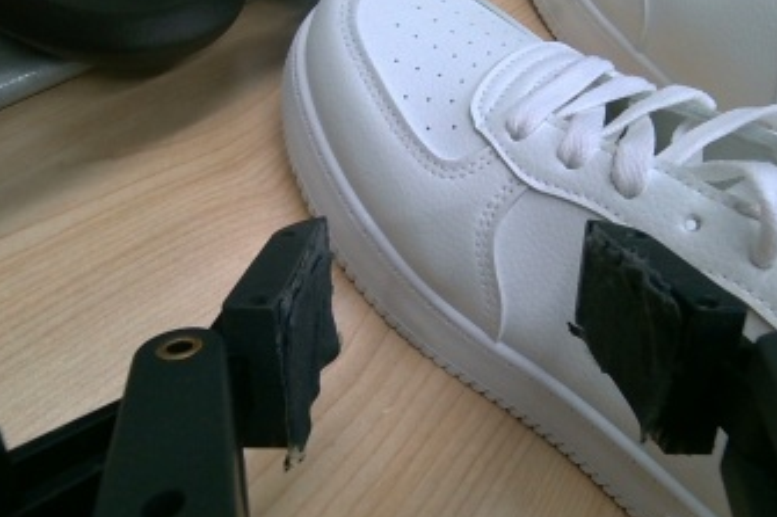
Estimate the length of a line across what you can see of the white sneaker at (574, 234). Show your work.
Actual size ≈ 10.9 cm
Endpoints: (462, 378), (688, 89)
Size in the image = sqrt((688 - 462)^2 + (378 - 89)^2) = 367 px
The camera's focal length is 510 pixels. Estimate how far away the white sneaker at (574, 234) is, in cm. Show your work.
Depth = focal length * actual size / size in the image = 510 * 10.9 / 367 = 15.1 cm
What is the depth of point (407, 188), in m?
0.146
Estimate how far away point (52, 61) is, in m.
0.169
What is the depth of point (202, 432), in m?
0.055
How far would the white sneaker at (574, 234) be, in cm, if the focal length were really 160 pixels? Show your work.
Depth = focal length * actual size / size in the image = 160 * 10.9 / 367 = 4.8 cm
